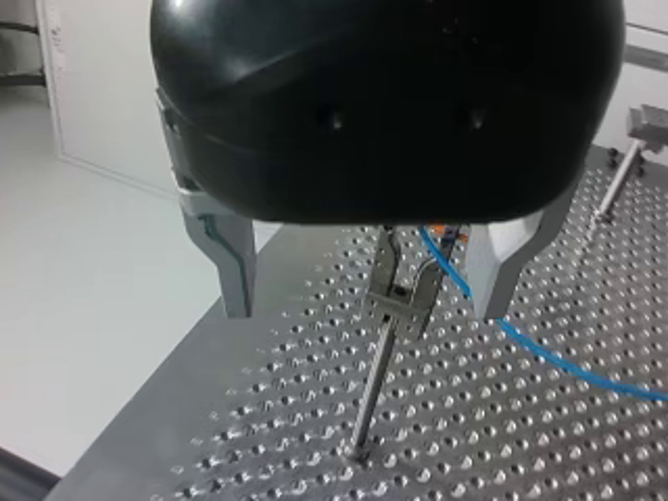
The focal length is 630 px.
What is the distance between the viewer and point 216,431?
1.194ft

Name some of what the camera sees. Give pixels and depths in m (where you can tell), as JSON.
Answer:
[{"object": "cable", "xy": [589, 374]}, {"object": "post", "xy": [378, 374], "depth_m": 0.328}]

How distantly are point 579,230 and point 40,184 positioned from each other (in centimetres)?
151.0

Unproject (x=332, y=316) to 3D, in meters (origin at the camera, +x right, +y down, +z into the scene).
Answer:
(-0.001, 0.047, 0.454)

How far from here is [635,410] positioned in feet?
1.40

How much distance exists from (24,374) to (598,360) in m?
1.12

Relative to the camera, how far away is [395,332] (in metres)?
0.31

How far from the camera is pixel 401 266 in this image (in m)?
0.51

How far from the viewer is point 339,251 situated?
20.30 inches

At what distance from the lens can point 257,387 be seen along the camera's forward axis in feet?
1.30

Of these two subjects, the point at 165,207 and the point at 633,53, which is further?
the point at 165,207

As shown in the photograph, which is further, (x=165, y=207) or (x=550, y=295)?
(x=165, y=207)

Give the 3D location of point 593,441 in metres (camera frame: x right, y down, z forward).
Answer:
(0.161, 0.119, 0.399)

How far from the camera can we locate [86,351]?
1.29m

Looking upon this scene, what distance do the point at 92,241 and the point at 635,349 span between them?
135.4cm

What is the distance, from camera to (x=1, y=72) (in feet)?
6.48

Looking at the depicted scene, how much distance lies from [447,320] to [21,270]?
1257 millimetres

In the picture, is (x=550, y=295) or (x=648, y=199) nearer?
(x=550, y=295)
